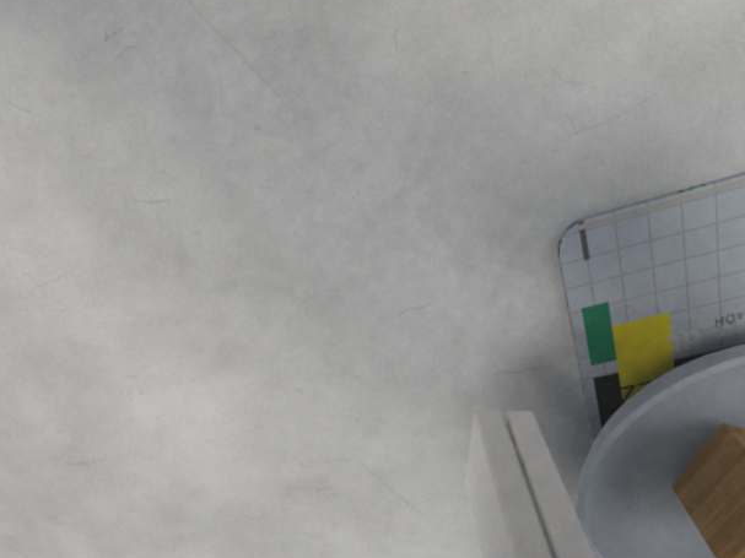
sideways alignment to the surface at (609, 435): right: 5 centimetres
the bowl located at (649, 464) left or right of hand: right
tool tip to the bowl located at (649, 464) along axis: 6 centimetres
